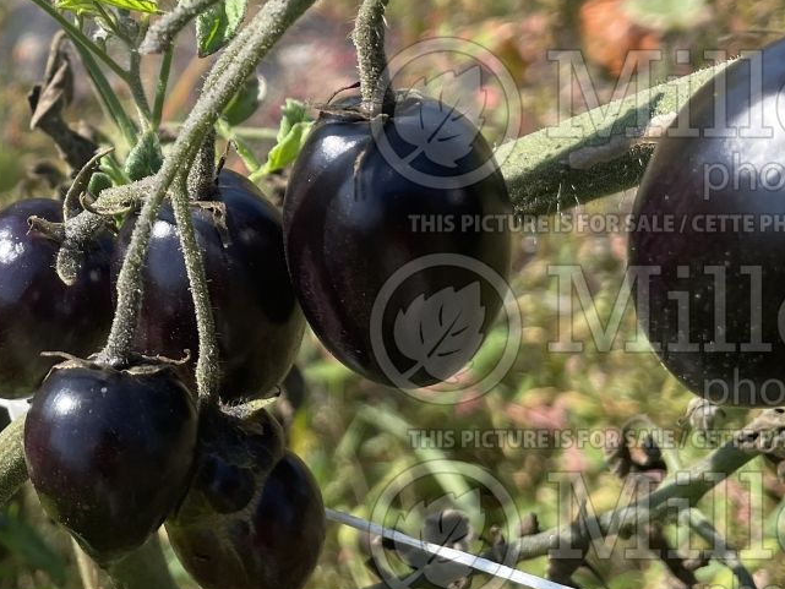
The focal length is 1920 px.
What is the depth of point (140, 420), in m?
0.268
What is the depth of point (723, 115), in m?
0.264
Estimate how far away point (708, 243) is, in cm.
26.4
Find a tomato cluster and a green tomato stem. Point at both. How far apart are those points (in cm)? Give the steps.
Tomato cluster: at (441, 292), depth: about 29.4 cm
Green tomato stem: at (199, 296), depth: about 27.0 cm
Difference in the image plane: about 3.4 cm
Depth difference = 29.4 - 27.0 = 2.4 cm
Total distance = sqrt(difference in the image plane^2 + depth difference^2) = sqrt(3.4^2 + 2.4^2) = 4.2 cm
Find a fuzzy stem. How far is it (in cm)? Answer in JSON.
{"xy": [202, 126], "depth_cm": 25.8}
